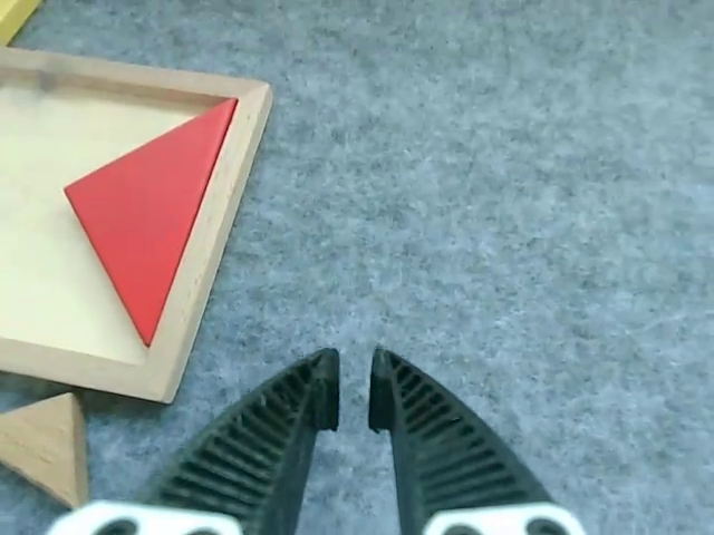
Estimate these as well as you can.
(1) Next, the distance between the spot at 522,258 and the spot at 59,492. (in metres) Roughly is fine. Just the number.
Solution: 0.16
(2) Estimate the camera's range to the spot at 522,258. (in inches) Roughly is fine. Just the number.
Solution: 7
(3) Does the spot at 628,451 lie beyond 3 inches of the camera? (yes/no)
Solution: Yes.
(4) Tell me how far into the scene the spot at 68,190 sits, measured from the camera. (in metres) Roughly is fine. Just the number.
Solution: 0.17
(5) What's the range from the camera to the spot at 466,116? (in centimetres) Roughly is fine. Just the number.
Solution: 19
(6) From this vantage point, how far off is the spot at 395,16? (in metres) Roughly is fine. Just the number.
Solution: 0.21
